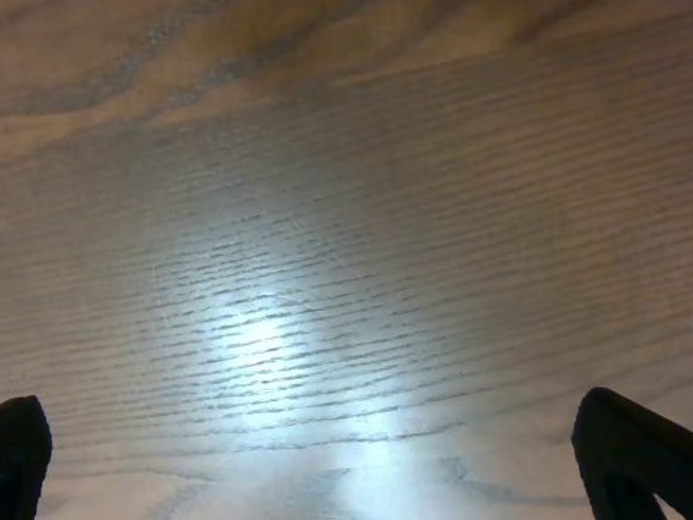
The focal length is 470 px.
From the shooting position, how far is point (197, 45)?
17.2 centimetres

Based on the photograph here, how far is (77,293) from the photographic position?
0.689 feet

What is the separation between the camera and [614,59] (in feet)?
0.56

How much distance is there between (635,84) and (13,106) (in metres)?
0.24

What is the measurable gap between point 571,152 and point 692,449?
0.14 metres

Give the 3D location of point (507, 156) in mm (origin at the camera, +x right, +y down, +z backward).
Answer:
(62, -40, -183)

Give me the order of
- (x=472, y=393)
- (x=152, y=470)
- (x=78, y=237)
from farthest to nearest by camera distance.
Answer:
(x=152, y=470) → (x=472, y=393) → (x=78, y=237)

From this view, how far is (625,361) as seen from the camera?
0.21m

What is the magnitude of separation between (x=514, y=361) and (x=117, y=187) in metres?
0.19

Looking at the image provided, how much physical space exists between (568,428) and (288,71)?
203mm

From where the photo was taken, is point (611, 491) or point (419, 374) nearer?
point (611, 491)

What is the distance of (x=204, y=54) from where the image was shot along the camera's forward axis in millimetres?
173

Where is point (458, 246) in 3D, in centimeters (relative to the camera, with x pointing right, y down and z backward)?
(4.6, -0.6, -19.6)

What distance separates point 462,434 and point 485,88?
0.514 feet

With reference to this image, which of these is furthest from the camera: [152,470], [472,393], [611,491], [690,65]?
[152,470]

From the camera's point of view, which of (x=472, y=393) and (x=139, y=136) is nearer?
(x=139, y=136)

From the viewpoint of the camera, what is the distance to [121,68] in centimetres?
17.6

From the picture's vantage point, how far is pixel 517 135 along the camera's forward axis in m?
0.18

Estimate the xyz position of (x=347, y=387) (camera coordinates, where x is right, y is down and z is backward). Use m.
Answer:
(0.000, 0.060, -0.222)

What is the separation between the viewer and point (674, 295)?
7.88 inches

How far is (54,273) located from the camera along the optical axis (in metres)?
0.21

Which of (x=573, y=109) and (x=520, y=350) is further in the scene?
(x=520, y=350)

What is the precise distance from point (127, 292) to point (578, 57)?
206 millimetres
